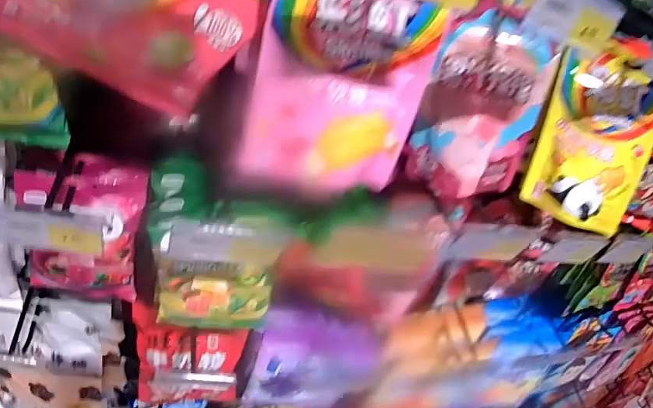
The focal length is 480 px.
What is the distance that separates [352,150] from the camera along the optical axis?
339mm

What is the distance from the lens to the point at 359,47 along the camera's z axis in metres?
0.308

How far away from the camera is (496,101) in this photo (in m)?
0.366

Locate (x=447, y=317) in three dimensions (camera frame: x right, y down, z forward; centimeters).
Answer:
(14.7, 12.9, 54.1)

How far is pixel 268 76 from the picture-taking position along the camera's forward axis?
0.300m

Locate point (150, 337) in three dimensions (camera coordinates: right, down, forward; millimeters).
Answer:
(-206, 165, 537)

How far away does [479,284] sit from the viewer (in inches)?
22.97

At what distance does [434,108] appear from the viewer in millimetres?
382

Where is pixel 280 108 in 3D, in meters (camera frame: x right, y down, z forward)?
(-0.029, -0.062, 0.307)

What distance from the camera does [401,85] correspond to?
331 millimetres

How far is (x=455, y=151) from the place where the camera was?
0.387m

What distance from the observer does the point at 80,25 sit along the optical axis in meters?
0.241

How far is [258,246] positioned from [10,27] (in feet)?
0.858
